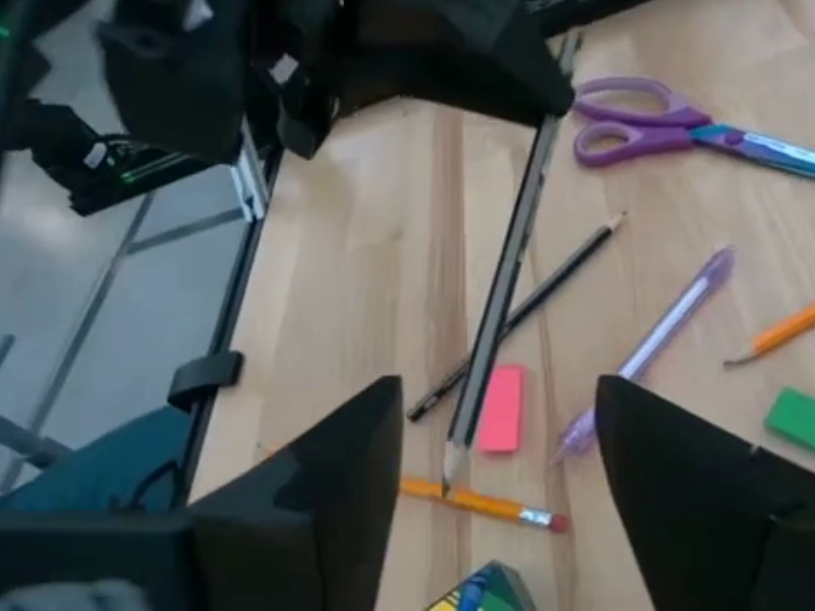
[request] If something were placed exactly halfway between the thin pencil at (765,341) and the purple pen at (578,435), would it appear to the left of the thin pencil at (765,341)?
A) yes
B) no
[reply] A
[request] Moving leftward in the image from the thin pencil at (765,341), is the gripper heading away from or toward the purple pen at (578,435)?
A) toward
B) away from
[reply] A
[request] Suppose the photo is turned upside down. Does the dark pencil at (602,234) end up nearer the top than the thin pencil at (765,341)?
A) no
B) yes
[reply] A
